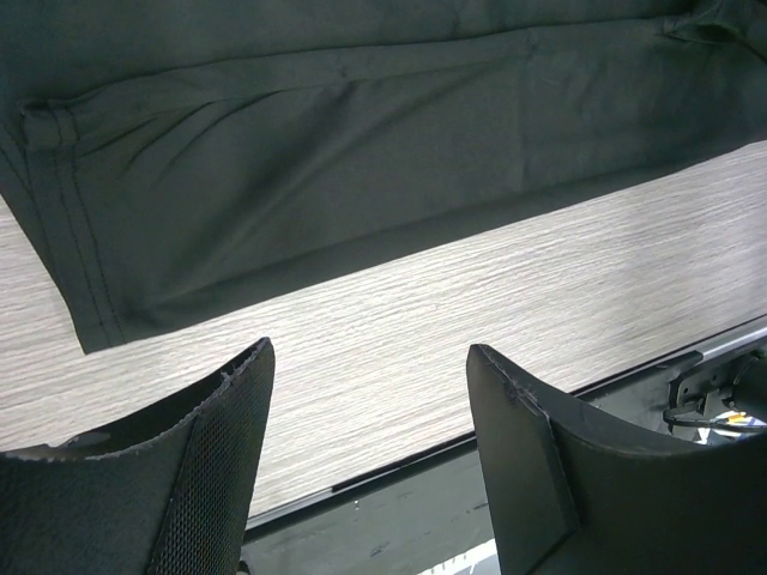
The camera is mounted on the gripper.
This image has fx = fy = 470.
From the tips of the fingers, how far forward along the approach axis is the black t-shirt at <301, 144> in millimeters? Number only. 140
Is the black t-shirt at <301, 144> sitting left or right of the fingertips? left
